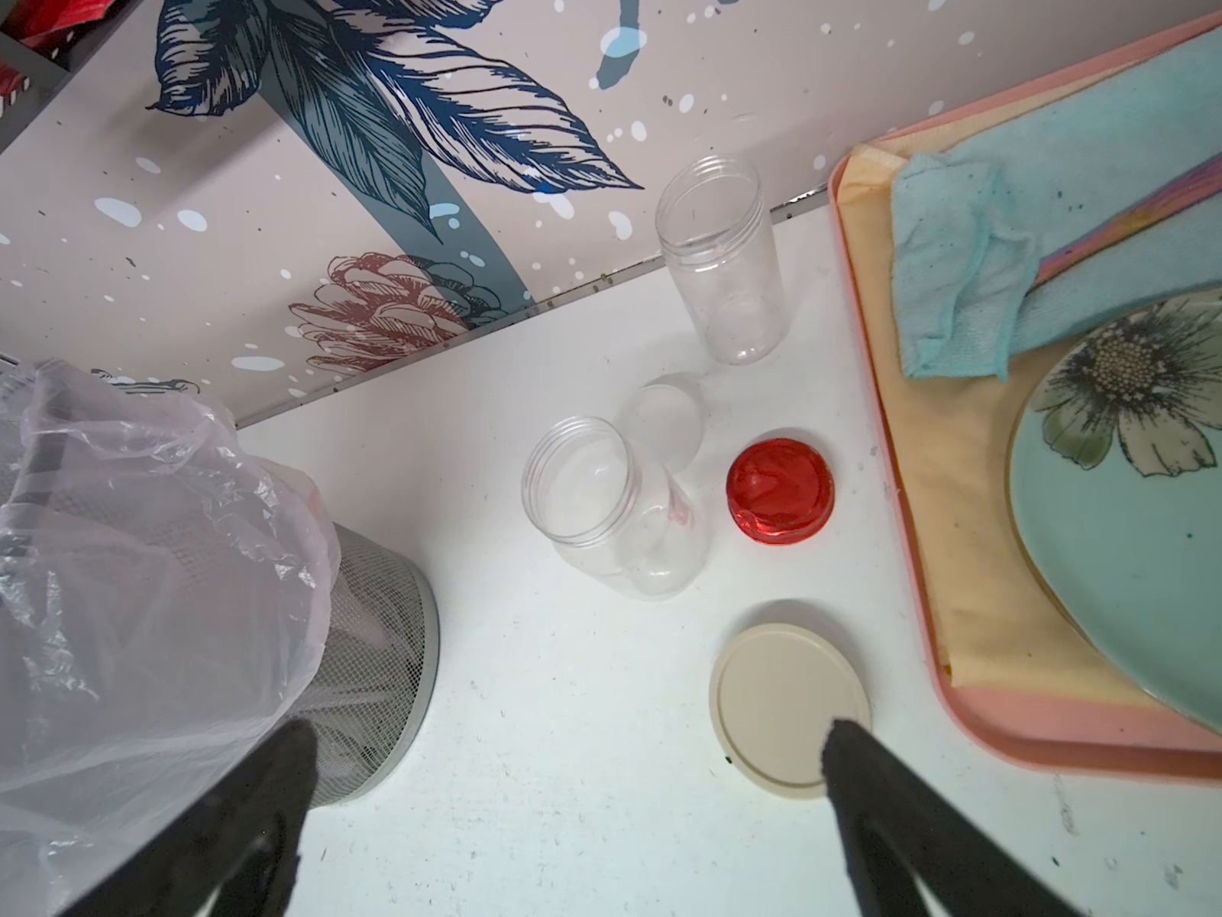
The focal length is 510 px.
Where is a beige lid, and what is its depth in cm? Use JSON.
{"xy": [783, 682], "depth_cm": 28.1}
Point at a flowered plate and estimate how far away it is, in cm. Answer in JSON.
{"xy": [1155, 434], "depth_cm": 24.6}
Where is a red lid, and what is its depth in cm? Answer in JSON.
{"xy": [778, 482], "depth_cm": 32.4}
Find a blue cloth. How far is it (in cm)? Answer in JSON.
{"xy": [997, 202], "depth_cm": 30.9}
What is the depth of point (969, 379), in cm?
29.3
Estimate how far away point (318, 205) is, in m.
0.46
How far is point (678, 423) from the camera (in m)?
0.38
